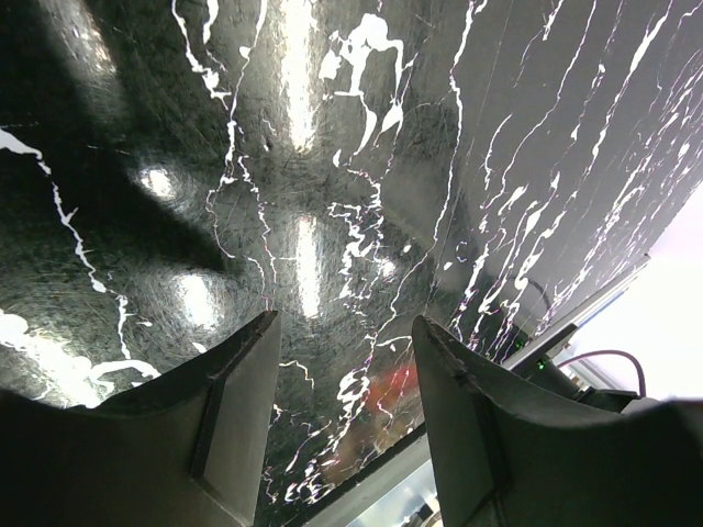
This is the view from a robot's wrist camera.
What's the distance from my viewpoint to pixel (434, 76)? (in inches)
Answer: 5.7
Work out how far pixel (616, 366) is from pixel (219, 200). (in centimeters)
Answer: 90.9
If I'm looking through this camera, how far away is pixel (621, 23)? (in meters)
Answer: 0.197
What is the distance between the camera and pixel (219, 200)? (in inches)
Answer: 4.9
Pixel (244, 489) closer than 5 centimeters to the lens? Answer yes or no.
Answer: No
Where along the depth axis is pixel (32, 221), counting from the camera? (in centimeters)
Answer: 9.7
